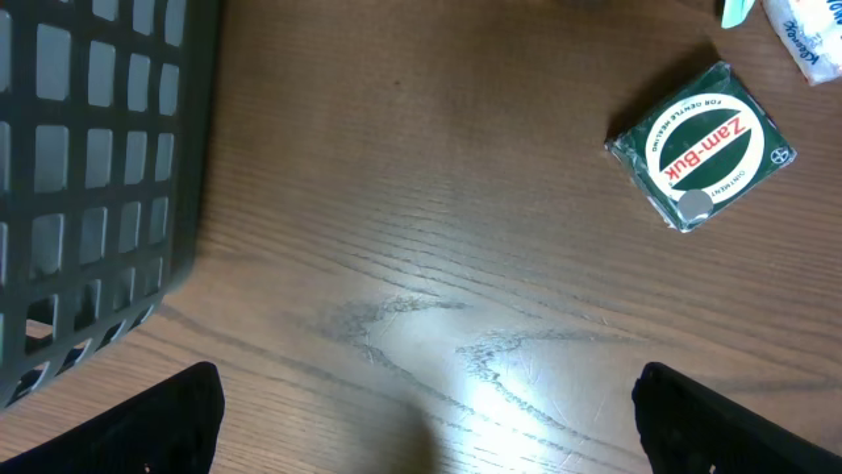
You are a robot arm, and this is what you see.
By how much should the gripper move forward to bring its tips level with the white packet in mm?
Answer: The approach depth from the fingertips to the white packet is about 150 mm.
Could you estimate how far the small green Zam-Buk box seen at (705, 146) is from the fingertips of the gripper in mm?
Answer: The small green Zam-Buk box sits 202 mm from the gripper's fingertips.
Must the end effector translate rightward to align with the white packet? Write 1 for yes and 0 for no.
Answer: 1
